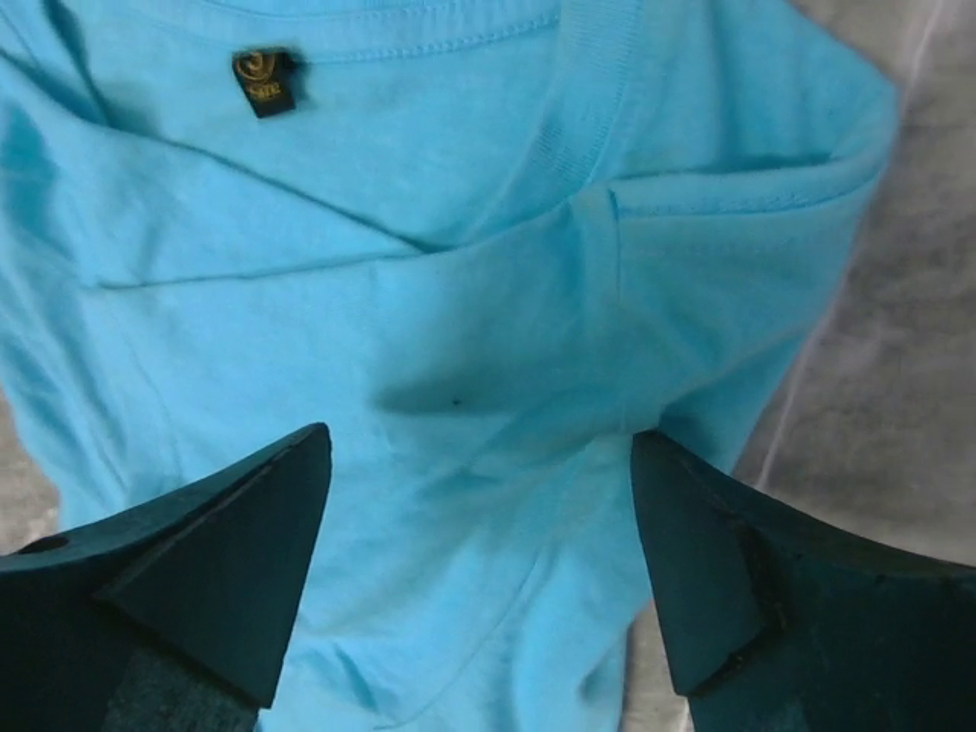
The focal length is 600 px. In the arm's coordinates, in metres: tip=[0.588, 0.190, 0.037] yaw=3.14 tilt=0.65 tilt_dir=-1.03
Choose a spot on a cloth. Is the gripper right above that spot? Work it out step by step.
Cloth: pixel (537, 232)
Spot straight below the gripper: (493, 423)
Gap right in the image ~ 0.010 m
Gap up in the image ~ 0.049 m
Image right, in the arm's axes = (cos(yaw), sin(yaw)) = (cos(3.14), sin(3.14)) = (-1.000, 0.002)
Image up, in the arm's axes = (-sin(yaw), cos(yaw)) = (-0.002, -1.000)
Move = gap right * image right + gap up * image up = 0.010 * (-1.000, 0.002) + 0.049 * (-0.002, -1.000) = (-0.010, -0.049) m
Target = tip + move = (0.588, 0.190) + (-0.010, -0.049) = (0.578, 0.141) m
Distance to move = sqrt((-0.010)**2 + (-0.049)**2) = 0.050 m
Lined up (within 0.02 m)? 0.050 >= 0.02, so no
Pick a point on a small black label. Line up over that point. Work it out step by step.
Small black label: pixel (263, 69)
Spot straight below the gripper: (493, 423)
Gap right in the image ~ -0.060 m
Gap up in the image ~ 0.088 m
Image right, in the arm's axes = (cos(yaw), sin(yaw)) = (cos(3.14), sin(3.14)) = (-1.000, 0.002)
Image up, in the arm's axes = (-sin(yaw), cos(yaw)) = (-0.002, -1.000)
Move = gap right * image right + gap up * image up = -0.060 * (-1.000, 0.002) + 0.088 * (-0.002, -1.000) = (0.060, -0.088) m
Target = tip + move = (0.588, 0.190) + (0.060, -0.088) = (0.648, 0.102) m
Distance to move = sqrt(0.060**2 + (-0.088)**2) = 0.107 m
Lined up before the move (within 0.02 m)? 0.107 >= 0.02, so no
